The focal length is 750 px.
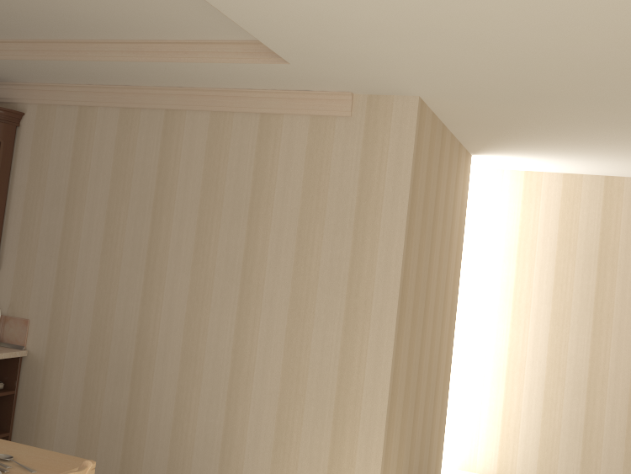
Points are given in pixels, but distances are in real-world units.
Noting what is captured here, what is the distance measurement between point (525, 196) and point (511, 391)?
1.59m

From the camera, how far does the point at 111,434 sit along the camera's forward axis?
4.41 meters

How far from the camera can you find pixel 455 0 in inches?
97.0

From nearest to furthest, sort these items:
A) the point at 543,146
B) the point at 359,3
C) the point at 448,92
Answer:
the point at 359,3, the point at 448,92, the point at 543,146

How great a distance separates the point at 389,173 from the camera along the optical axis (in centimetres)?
393

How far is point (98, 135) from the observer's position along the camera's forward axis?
458 cm

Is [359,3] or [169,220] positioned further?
[169,220]

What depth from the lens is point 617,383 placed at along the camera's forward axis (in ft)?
19.1

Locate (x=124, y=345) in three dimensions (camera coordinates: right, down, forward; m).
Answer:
(-1.12, 0.63, 4.42)

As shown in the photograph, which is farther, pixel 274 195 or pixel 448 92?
pixel 274 195

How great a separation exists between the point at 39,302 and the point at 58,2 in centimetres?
205

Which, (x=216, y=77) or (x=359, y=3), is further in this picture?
(x=216, y=77)

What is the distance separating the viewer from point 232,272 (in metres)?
4.21

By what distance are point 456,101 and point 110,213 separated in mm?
2148

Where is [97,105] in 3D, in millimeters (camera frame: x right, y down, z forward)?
(-1347, -811, 4590)

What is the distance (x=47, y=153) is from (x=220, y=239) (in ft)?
4.44

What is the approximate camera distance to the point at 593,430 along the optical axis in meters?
5.85

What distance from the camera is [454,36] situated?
285cm

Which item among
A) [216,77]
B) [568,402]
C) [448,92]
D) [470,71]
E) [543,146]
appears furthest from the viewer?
[568,402]

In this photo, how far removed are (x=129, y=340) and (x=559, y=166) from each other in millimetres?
3444

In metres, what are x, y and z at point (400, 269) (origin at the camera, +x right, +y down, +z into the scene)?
(0.44, 0.17, 3.88)

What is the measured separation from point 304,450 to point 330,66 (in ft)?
6.56

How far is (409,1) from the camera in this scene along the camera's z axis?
252 cm
